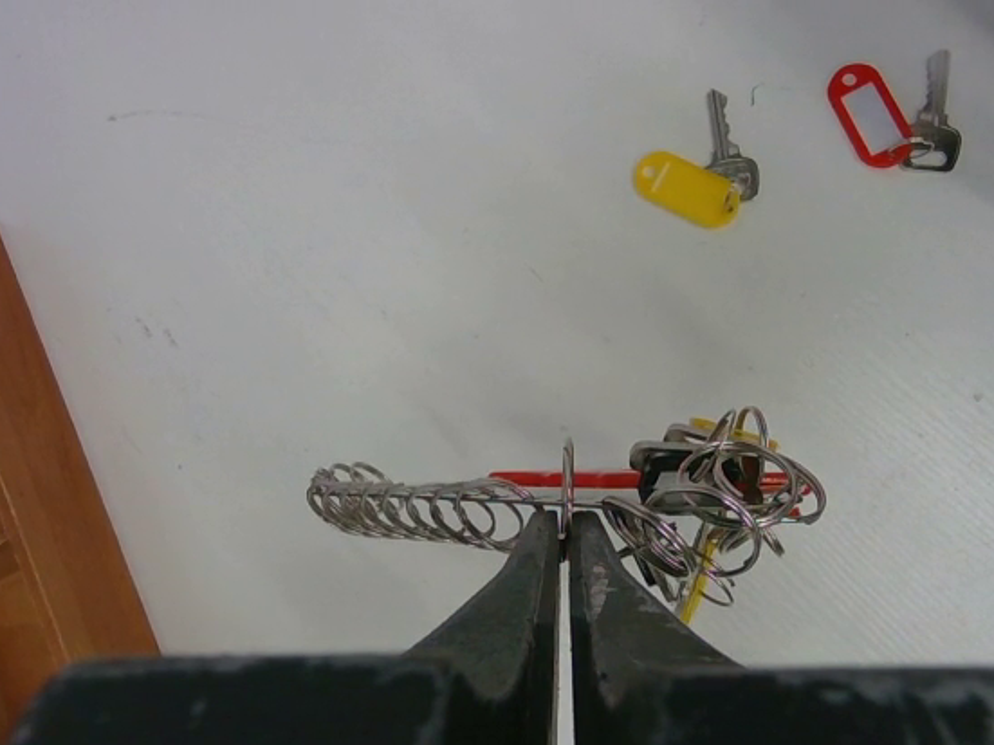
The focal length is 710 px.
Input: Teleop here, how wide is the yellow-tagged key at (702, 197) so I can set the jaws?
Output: I'd say 2.1 cm.
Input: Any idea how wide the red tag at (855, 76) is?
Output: Close to 2.4 cm.
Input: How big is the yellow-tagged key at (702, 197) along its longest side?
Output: It measures roughly 4.8 cm.
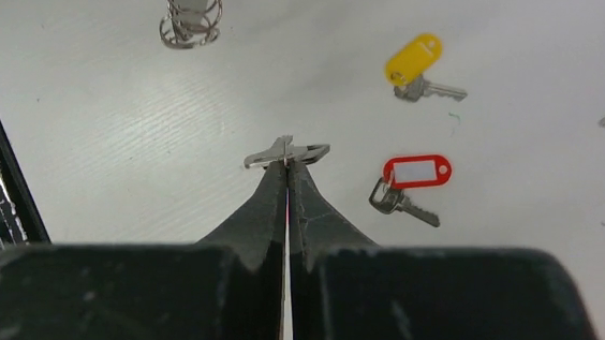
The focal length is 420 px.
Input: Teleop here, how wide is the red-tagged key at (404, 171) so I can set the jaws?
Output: I'd say 2.2 cm.
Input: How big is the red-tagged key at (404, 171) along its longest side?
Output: It measures roughly 4.8 cm.
